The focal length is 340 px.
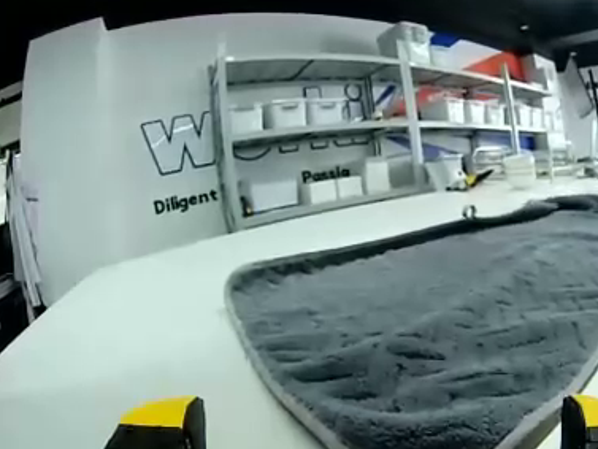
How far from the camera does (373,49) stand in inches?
124.90

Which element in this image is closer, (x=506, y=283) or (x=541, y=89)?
(x=506, y=283)

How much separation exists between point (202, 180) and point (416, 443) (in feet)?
8.99

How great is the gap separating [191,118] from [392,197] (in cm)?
184.8

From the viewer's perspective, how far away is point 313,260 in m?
0.40

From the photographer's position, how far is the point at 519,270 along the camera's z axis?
260 mm

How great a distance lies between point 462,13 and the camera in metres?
3.13

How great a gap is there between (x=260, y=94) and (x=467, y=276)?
281.9 centimetres

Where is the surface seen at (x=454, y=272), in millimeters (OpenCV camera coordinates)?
(151, 46, 302)

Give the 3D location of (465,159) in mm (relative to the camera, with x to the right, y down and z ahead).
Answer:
(1916, -806, 3554)

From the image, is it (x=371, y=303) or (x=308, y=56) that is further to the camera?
(x=308, y=56)

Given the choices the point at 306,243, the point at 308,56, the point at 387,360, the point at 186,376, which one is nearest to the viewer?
the point at 387,360

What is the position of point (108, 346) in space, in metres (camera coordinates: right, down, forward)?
(-0.204, 0.115, 0.290)

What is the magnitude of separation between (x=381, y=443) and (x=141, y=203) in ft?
8.94

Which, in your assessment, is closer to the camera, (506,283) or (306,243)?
(506,283)

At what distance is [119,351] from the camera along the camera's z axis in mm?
275

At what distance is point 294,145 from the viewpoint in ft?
9.60

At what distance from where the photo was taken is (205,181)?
268.1cm

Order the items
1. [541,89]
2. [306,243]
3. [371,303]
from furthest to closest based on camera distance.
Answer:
[541,89]
[306,243]
[371,303]

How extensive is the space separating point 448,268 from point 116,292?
21.44 inches

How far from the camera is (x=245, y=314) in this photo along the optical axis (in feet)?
0.99

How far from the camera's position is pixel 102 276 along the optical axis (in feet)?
2.55

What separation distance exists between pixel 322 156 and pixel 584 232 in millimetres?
2782
